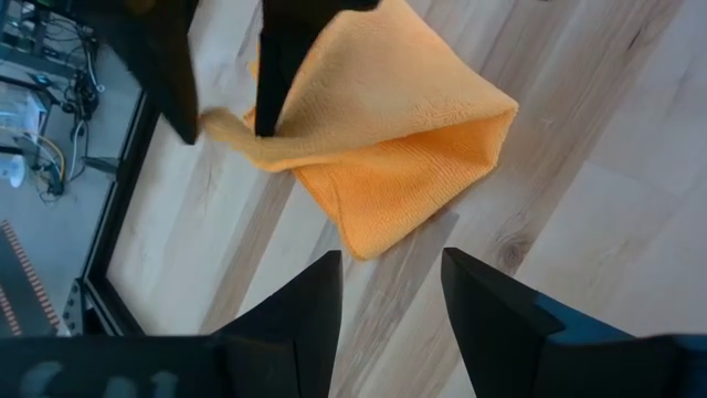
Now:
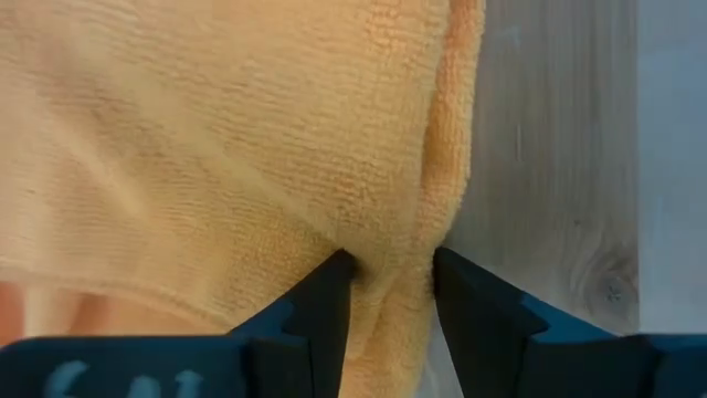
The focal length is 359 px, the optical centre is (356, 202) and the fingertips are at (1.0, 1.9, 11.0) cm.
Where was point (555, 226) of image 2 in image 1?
[508, 212]
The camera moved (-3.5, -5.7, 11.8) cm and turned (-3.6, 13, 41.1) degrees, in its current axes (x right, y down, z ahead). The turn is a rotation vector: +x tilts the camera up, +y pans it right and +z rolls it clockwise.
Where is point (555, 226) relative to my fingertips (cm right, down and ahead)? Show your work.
Match in image 1: (508, 212)
Lens distortion: small
With the camera's turn undone = (508, 212) rotated by (3.6, -13, -41.1) degrees = (390, 121)
Shift in x = 390 - 555 = -165 px
Pixels from centre = 390 - 356 = 34 px
Depth = (focal length * move right - pixels from centre * move ahead) / shift = (359 * (-3.5) - 34 * 11.8) / (-165) = (-1256.5 - 401.2) / (-165) = -1657.7 / (-165) = 10.0 cm
Right of the camera = (x - centre x) * depth / focal length = (555 - 356) * 10.0 / 359 = 5.5 cm
Down from the camera = (y - centre y) * depth / focal length = (226 - 202) * 10.0 / 359 = 0.7 cm
Offset = (right, down, depth) - fingertips = (5.5, 0.7, 10.0) - (1.0, 1.9, 11.0) = (4.5, -1.2, -1.0) cm
Would closing now pinch that exact spot? maybe
